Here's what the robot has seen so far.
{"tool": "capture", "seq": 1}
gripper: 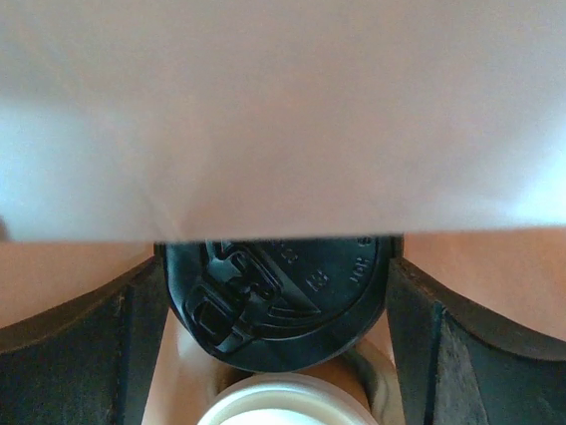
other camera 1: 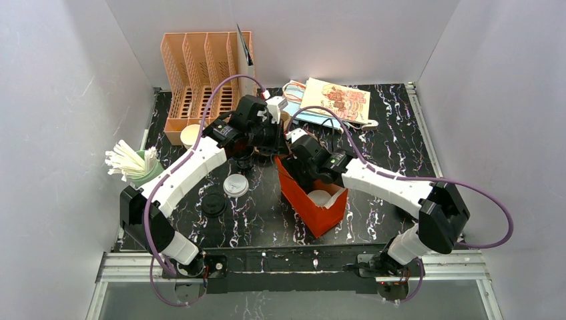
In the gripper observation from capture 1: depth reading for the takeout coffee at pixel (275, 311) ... 15.2 cm
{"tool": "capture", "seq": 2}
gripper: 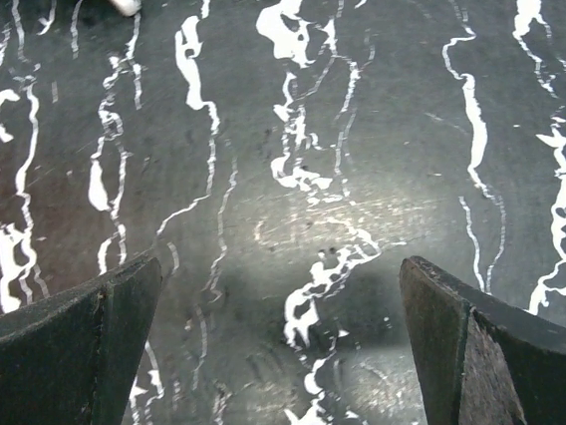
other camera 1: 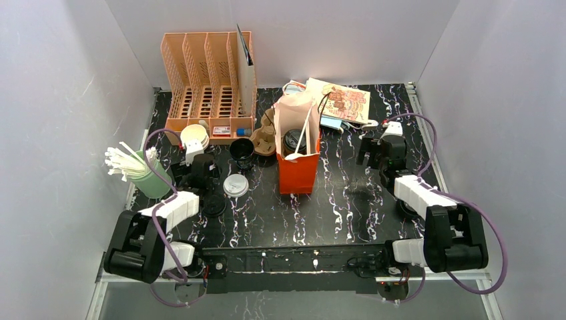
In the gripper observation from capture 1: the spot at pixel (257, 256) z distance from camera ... 14.7 cm
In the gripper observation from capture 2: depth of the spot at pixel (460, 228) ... 20.9 cm
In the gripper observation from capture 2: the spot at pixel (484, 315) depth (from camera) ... 8.8 cm
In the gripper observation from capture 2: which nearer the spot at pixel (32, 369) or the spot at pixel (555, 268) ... the spot at pixel (32, 369)
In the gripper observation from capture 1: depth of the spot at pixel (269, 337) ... 15.4 cm
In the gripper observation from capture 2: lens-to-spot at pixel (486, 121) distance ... 21.3 cm
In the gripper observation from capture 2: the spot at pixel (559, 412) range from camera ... 6.0 cm
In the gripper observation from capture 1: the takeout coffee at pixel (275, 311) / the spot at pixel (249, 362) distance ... 2.2 cm
